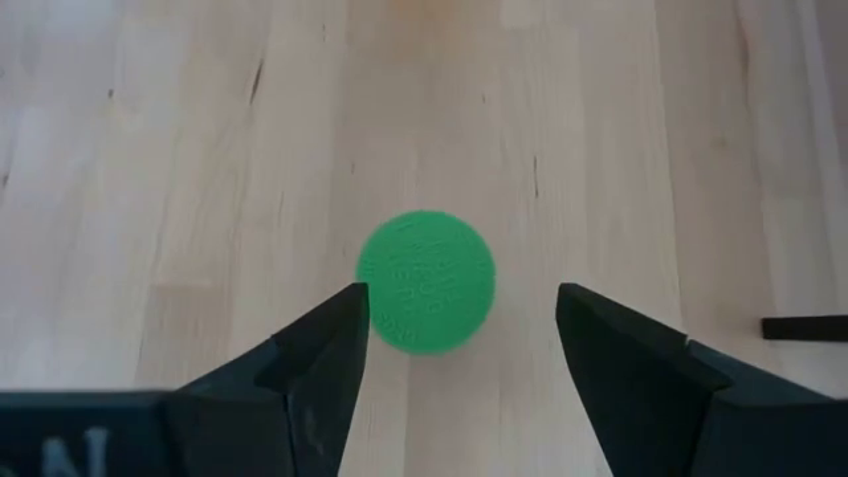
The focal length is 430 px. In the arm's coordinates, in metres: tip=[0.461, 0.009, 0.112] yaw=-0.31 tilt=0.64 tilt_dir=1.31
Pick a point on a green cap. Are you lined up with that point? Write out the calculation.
Green cap: at (427, 281)
Where the gripper would land if lowered vertically: (460, 313)
Error right in the picture ≈ -0.009 m
Error up in the picture ≈ 0.010 m
Picture right, in the arm's axes = (cos(yaw), sin(yaw)) = (cos(-0.31), sin(-0.31)) = (0.952, -0.305)
Picture up, in the arm's axes = (-sin(yaw), cos(yaw)) = (0.305, 0.952)
Move = error right × picture right + error up × picture up = -0.009 × (0.952, -0.305) + 0.010 × (0.305, 0.952) = (-0.006, 0.012) m
Goal = tip + move = (0.461, 0.009) + (-0.006, 0.012) = (0.455, 0.021) m
Length of the move = √((-0.006)² + 0.012²) = 0.013 m
Lined up (within 0.02 m)? 0.013 < 0.02, so yes
